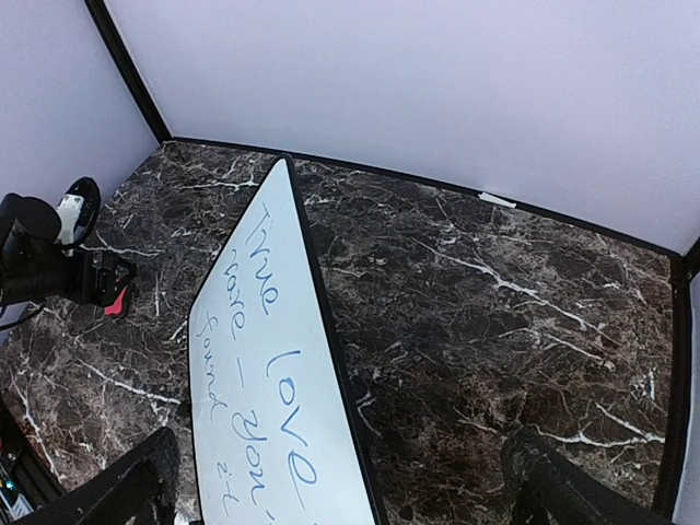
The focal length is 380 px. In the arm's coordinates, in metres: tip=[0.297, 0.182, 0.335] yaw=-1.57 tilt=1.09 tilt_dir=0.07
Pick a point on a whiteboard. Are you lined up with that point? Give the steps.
Whiteboard: pixel (278, 458)
Where the gripper would land if lowered straight down: (367, 475)
Offset right in the picture: about -0.066 m
Offset up in the picture: about 0.016 m
Picture right, in the arm's axes = (cos(yaw), sin(yaw)) = (cos(-1.57), sin(-1.57)) = (0.001, -1.000)
Picture up, in the arm's axes = (-sin(yaw), cos(yaw)) = (1.000, 0.001)
Move = offset right * picture right + offset up * picture up = -0.066 * (0.001, -1.000) + 0.016 * (1.000, 0.001) = (0.016, 0.066) m
Target = tip + move = (0.297, 0.182) + (0.016, 0.066) = (0.313, 0.248) m
Length of the move = sqrt(0.016^2 + 0.066^2) = 0.068 m
Lined up (within 0.02 m)? 0.068 >= 0.02, so no
